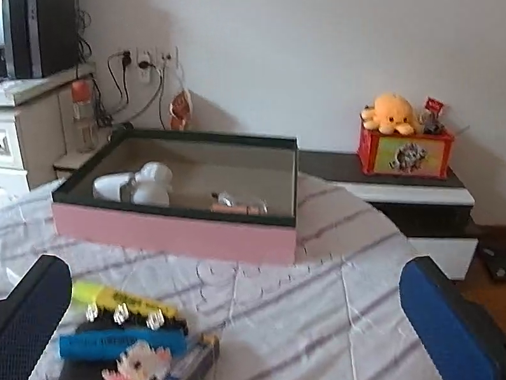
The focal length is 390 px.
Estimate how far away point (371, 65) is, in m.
1.42
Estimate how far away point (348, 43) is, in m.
1.40
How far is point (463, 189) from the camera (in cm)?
121.8
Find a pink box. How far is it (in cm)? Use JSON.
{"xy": [249, 168], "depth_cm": 62.1}
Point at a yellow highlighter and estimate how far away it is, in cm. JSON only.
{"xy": [104, 297], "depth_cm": 32.7}
